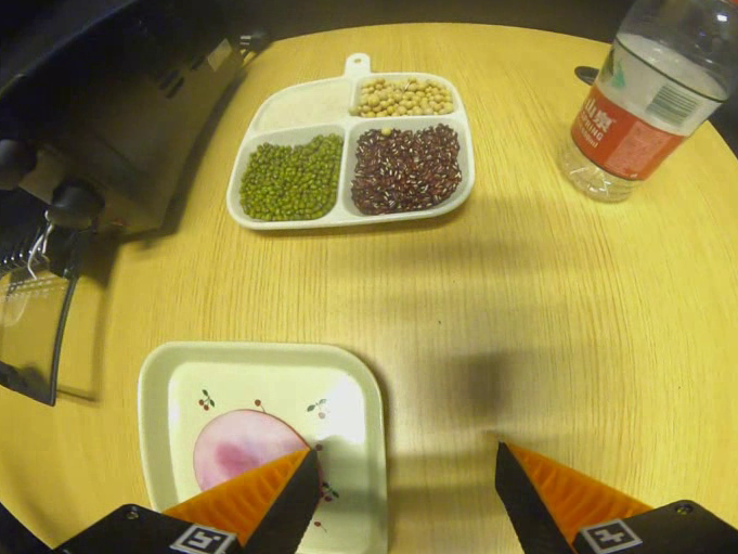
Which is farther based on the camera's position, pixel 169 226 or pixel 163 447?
pixel 169 226

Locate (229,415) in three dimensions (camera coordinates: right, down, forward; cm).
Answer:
(-7.8, 8.2, 16.3)

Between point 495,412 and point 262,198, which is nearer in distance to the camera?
point 495,412

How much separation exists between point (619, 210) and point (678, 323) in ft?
0.296

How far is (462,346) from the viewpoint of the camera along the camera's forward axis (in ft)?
0.538

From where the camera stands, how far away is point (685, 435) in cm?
11.7

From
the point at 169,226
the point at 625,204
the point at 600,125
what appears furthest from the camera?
the point at 169,226

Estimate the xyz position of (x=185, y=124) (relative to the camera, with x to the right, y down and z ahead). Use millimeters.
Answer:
(-144, -138, 219)

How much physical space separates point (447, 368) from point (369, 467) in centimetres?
6.9

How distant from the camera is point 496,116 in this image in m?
0.221

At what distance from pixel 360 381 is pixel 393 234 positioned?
9.2 cm

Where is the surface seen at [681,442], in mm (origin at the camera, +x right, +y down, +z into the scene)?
(180, 104, 116)

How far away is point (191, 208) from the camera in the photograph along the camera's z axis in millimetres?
232

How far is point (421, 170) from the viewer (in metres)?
0.193

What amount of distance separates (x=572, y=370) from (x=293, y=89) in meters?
0.301

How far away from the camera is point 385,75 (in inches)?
9.29

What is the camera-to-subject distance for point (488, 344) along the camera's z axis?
0.162 meters

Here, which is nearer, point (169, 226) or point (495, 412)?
point (495, 412)

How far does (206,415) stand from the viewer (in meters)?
0.169

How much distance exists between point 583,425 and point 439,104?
0.243m

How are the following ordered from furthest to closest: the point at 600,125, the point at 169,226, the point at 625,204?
the point at 169,226 → the point at 625,204 → the point at 600,125

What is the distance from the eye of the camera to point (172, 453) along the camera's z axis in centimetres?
16.3

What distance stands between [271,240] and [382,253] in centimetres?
7.0
